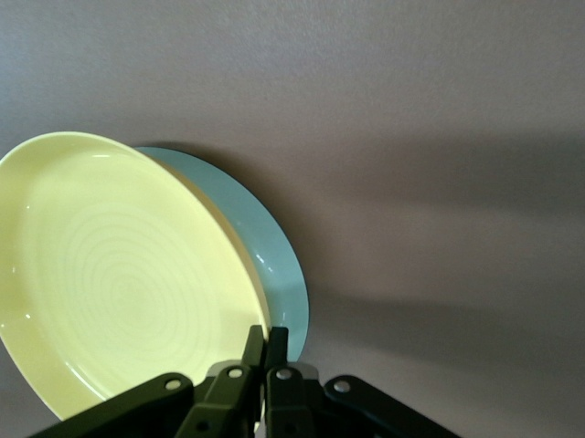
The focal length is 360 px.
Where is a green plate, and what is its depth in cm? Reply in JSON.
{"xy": [274, 265], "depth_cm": 18.1}
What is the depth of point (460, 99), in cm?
14.4
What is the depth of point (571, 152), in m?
0.139
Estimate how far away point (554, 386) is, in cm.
17.4
